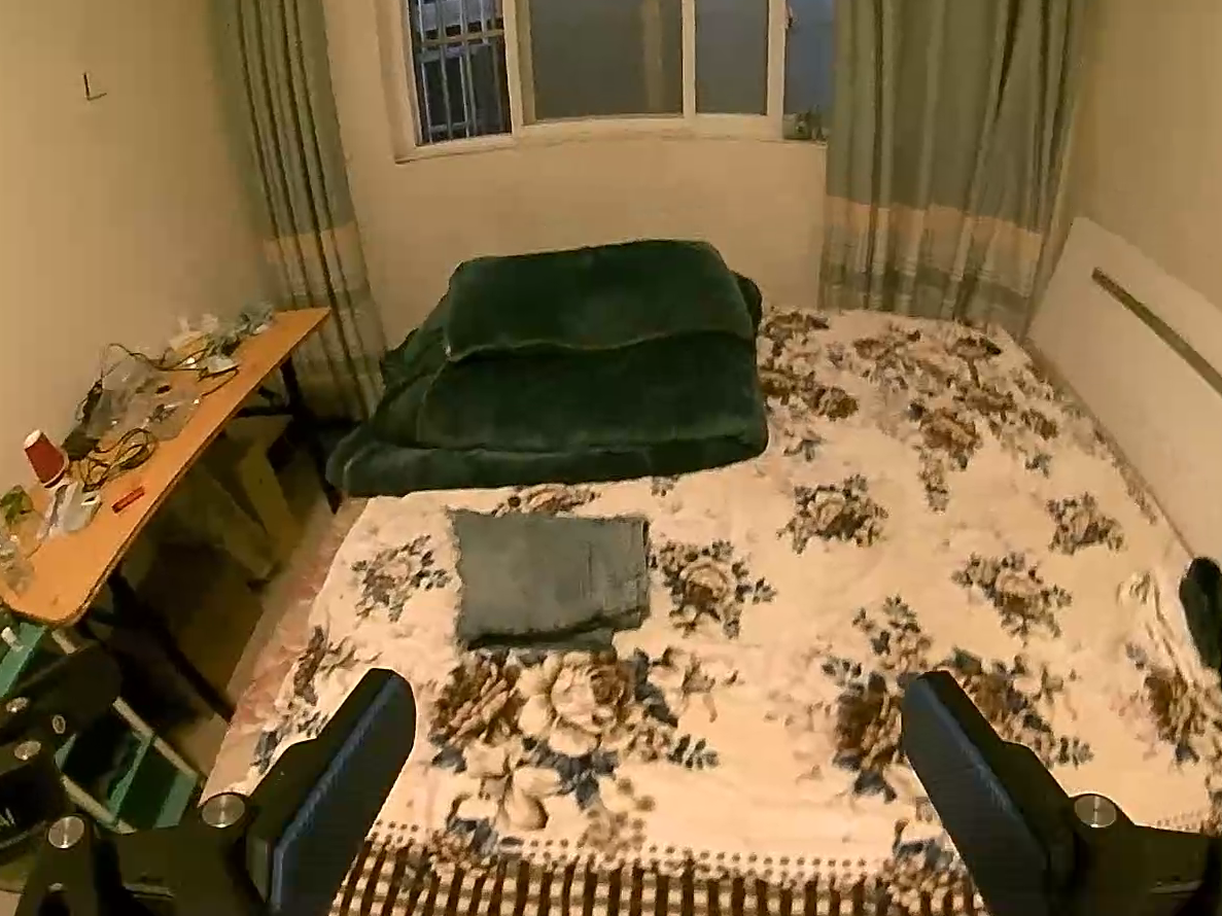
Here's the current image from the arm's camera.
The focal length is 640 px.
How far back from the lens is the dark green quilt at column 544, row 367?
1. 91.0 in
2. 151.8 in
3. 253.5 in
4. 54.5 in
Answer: 4.
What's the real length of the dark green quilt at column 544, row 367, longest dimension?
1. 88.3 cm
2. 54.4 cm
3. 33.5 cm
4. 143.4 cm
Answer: 1.
